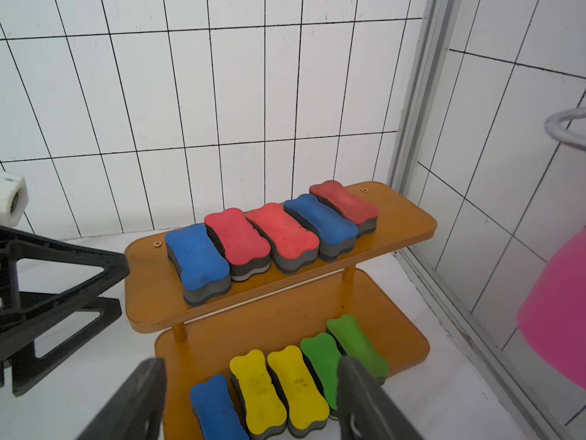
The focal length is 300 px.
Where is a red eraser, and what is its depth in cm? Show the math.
Location: (360, 211)
Opposite edges: (318, 184), (371, 219)
Apparent size = √((371 − 318)² + (219 − 184)²) = 64 px
Actual size ≈ 6.6 cm
Distance = focal length × actual size ÷ apparent size = 300 × 6.6 ÷ 64 = 30.9 cm
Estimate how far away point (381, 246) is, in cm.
27.6
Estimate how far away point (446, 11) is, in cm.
41.5
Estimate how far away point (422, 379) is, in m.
0.323
